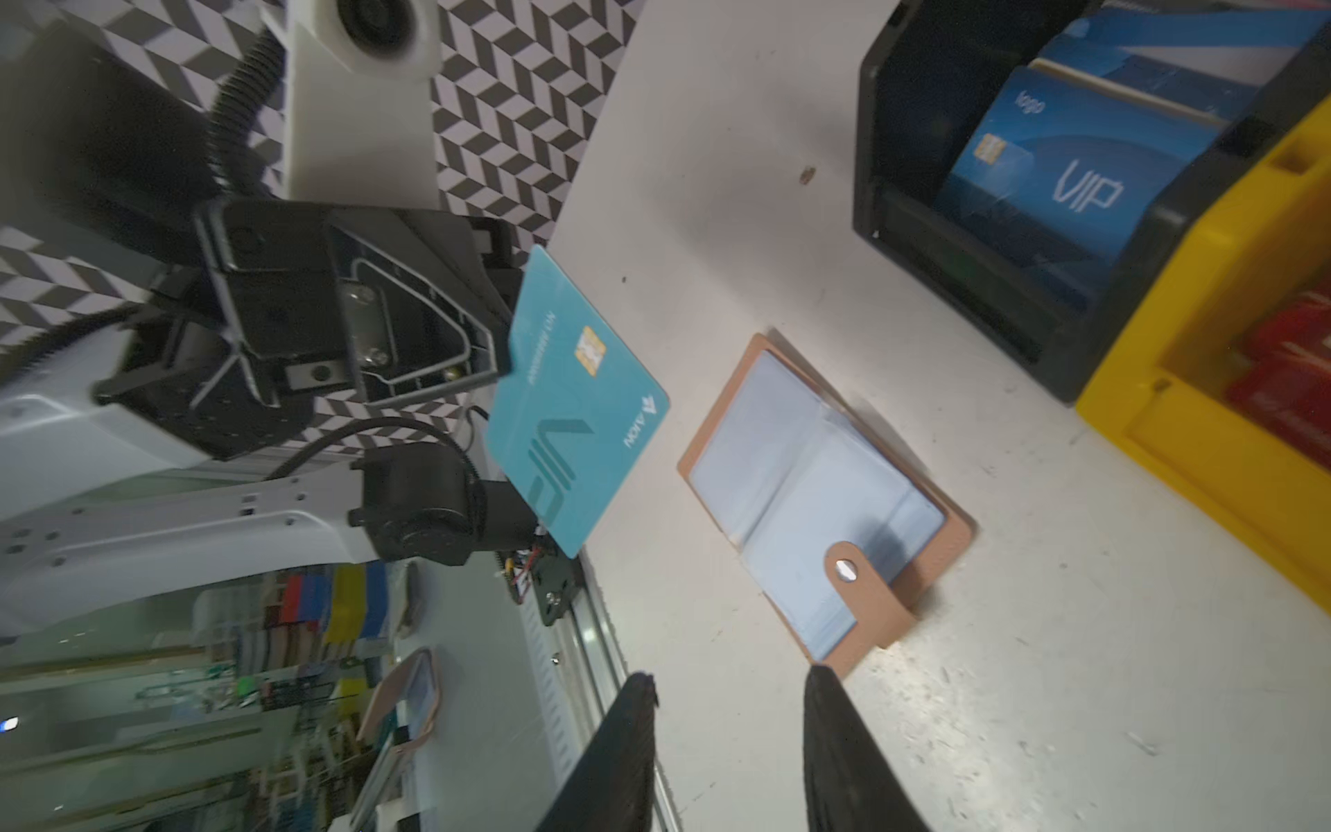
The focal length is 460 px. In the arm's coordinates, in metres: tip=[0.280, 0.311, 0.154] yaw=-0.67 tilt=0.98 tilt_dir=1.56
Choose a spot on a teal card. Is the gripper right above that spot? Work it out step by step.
Teal card: at (575, 411)
Where the gripper would land: (931, 632)
Error right in the picture ≈ -0.051 m
Error up in the picture ≈ 0.066 m
Picture right, in the arm's axes = (cos(yaw), sin(yaw)) = (cos(-0.67), sin(-0.67)) = (0.784, -0.621)
Picture up, in the arm's axes = (-sin(yaw), cos(yaw)) = (0.621, 0.784)
Move = error right × picture right + error up × picture up = -0.051 × (0.784, -0.621) + 0.066 × (0.621, 0.784) = (0.001, 0.083) m
New position = tip + move = (0.280, 0.311) + (0.001, 0.083) = (0.281, 0.394) m
Distance to move = √(0.001² + 0.083²) = 0.083 m
Lined up (within 0.02 m)? 0.083 ≥ 0.02, so no
